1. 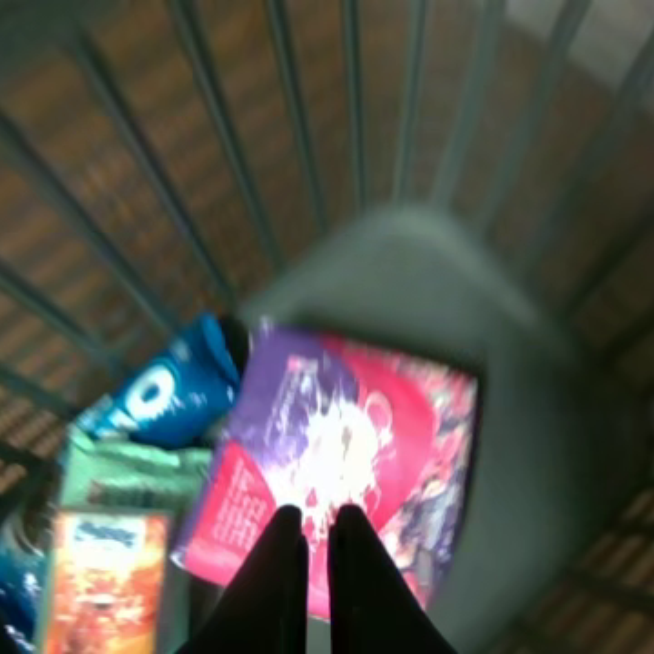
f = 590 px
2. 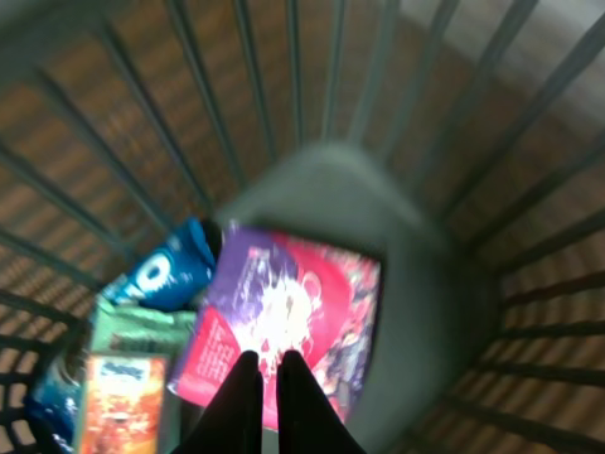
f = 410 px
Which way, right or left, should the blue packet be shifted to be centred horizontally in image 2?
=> right
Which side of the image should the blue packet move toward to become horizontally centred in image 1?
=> right
